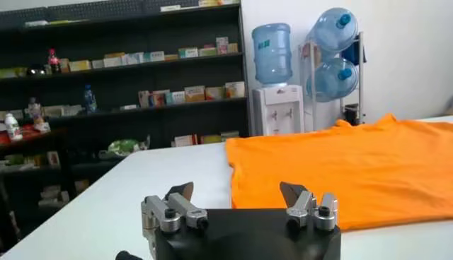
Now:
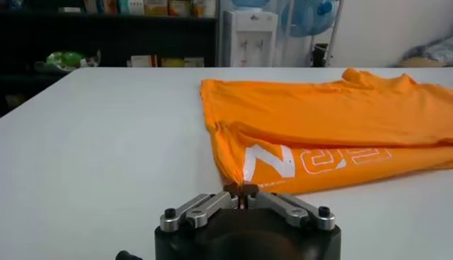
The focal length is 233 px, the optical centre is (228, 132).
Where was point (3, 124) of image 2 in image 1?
[78, 200]
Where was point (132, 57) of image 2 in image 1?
[176, 138]
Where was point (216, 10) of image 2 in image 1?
[246, 90]
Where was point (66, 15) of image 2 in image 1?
[125, 111]
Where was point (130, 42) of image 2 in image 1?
[174, 126]
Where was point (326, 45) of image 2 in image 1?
[356, 105]
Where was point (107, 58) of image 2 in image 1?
[156, 142]
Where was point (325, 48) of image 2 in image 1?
[355, 108]
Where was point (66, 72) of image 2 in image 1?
[122, 157]
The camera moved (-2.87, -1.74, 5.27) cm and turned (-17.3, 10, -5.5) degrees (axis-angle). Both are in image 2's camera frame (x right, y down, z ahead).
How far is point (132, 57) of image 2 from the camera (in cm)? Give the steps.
Same point in image 1: (176, 138)
Lens distortion: small
With the camera's turn undone = (176, 138) rotated by (17.3, -10, 5.5) degrees = (131, 56)
Disparity in x = 131 − 132 = -1 px, too small to triangulate
Depth by eye ≈ 164.1 cm
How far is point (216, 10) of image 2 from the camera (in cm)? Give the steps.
Same point in image 1: (246, 90)
Lens distortion: small
With the camera's turn undone = (246, 90) rotated by (17.3, -10, 5.5) degrees = (213, 11)
Disparity in x = 213 − 216 = -3 px, too small to triangulate
Depth by eye ≈ 147.2 cm
